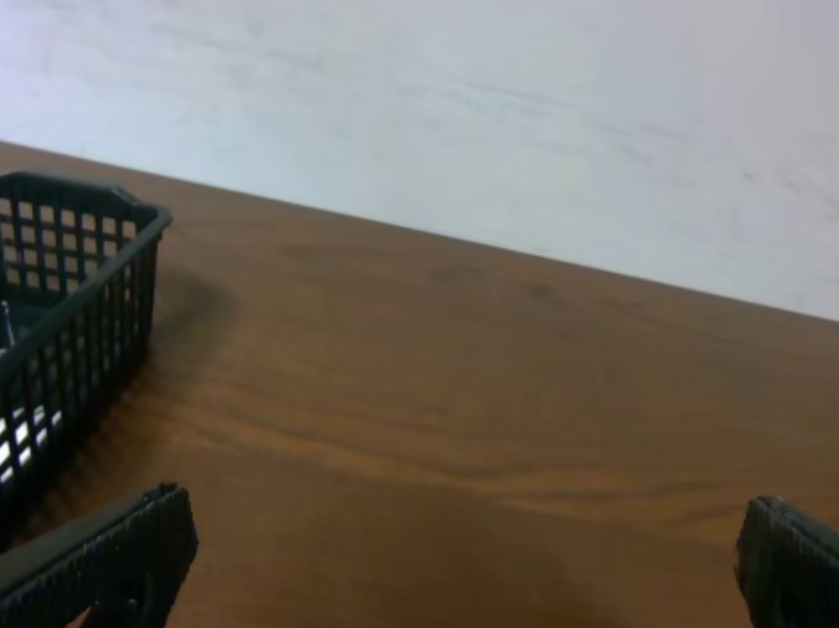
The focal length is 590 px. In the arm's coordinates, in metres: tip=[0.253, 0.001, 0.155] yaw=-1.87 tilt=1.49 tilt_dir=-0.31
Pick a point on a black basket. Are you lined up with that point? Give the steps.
Black basket: at (24, 249)
Going straight down, the gripper lands: below the image
Error right in the image: about -0.260 m
Error up in the image: about 0.265 m
Image right, in the arm's axes = (cos(yaw), sin(yaw)) = (cos(-1.87), sin(-1.87)) = (-0.295, -0.956)
Image up, in the arm's axes = (-sin(yaw), cos(yaw)) = (0.956, -0.295)
Move = error right * image right + error up * image up = -0.260 * (-0.295, -0.956) + 0.265 * (0.956, -0.295) = (0.330, 0.170) m
Target = tip + move = (0.253, 0.001) + (0.330, 0.170) = (0.583, 0.171) m
Distance to move = sqrt(0.330^2 + 0.170^2) = 0.371 m
Lined up (within 0.02 m)? 0.371 >= 0.02, so no
